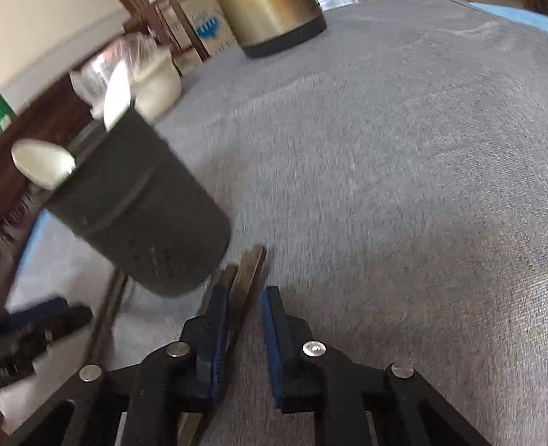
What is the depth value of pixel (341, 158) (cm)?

about 18.4 cm

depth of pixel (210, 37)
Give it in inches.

about 66.2 in

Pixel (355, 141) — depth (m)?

about 0.189 m

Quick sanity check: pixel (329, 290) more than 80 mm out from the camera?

yes

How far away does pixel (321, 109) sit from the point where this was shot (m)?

about 0.233 m

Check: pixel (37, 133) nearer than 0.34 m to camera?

no

